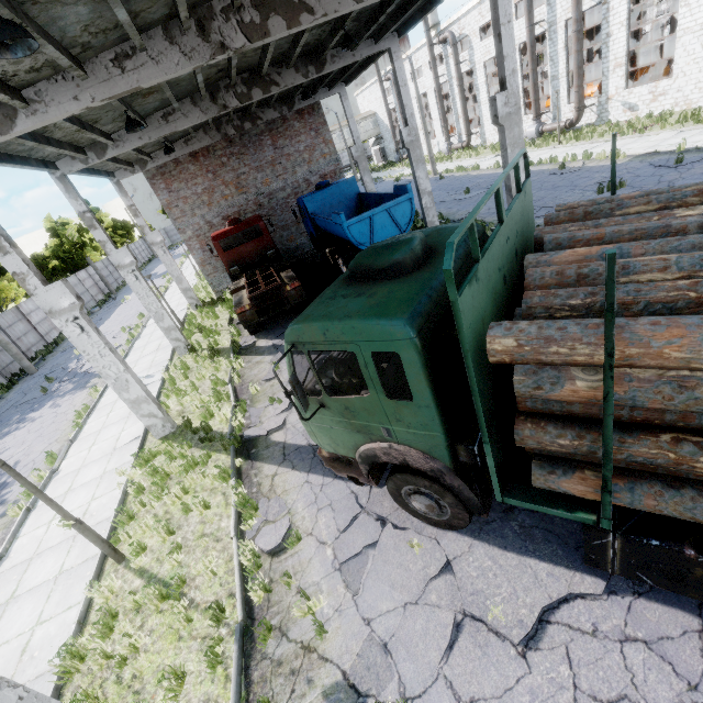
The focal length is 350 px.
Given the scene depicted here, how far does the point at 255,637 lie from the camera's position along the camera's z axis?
4.96m

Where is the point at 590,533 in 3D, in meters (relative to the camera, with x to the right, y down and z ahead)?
(2.32, 1.76, 3.41)

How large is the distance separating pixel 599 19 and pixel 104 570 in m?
60.6

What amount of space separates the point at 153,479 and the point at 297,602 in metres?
5.54

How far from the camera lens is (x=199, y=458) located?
8.66 meters

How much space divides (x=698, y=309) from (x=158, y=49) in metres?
9.81

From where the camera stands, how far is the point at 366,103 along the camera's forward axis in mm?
56750

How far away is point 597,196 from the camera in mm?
14234

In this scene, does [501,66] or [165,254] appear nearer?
[501,66]

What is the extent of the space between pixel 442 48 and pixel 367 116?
2090 cm

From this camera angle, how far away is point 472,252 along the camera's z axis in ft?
9.59

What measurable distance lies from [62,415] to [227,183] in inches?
569

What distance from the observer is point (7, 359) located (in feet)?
76.8

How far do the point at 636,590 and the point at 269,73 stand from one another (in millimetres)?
16588

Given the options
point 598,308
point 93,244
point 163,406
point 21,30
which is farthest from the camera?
point 93,244

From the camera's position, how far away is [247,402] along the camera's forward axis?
34.0ft

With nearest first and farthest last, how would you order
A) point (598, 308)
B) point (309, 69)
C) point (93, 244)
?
point (598, 308) → point (309, 69) → point (93, 244)

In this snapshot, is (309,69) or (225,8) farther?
(309,69)

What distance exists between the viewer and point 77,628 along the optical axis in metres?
5.97

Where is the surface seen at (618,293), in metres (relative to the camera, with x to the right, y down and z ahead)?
(1.95, -0.42, 2.57)

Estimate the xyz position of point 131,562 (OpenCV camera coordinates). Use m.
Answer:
(-4.31, 4.13, 6.87)

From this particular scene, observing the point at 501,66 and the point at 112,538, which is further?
the point at 501,66

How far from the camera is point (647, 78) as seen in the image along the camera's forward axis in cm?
2639
